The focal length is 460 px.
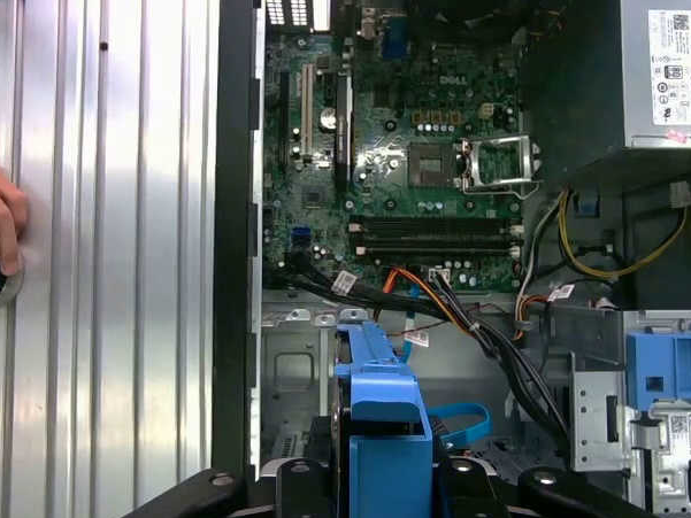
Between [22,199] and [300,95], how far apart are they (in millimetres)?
277

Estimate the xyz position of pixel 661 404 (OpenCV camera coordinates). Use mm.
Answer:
(196, 91, 280)

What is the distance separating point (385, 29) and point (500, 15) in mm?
106

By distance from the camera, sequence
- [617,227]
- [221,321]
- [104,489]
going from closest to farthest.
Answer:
[221,321] < [104,489] < [617,227]

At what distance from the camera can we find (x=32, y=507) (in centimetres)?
40.8

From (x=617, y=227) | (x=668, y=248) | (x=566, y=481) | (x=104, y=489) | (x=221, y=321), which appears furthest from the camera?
(x=617, y=227)

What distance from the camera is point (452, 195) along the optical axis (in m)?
0.430

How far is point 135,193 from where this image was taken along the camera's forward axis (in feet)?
1.425

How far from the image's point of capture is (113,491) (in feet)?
1.354

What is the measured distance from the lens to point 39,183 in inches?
17.00

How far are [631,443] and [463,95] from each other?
32.1 cm

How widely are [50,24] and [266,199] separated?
28.1 cm

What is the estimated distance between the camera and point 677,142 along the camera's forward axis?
294 mm

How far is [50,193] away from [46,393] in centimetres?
18.8

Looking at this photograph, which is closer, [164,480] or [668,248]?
[668,248]

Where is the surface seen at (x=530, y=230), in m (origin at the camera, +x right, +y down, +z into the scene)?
(0.179, -0.028, 0.440)

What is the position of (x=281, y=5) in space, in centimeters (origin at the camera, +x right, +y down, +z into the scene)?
(-5.5, -21.8, 39.0)

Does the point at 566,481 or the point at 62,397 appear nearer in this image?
the point at 566,481

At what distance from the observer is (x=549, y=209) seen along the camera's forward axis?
0.442 metres

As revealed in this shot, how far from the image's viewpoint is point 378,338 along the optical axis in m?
0.183

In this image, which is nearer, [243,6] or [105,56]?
[243,6]

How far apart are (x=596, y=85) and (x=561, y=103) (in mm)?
48

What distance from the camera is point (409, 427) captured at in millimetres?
123
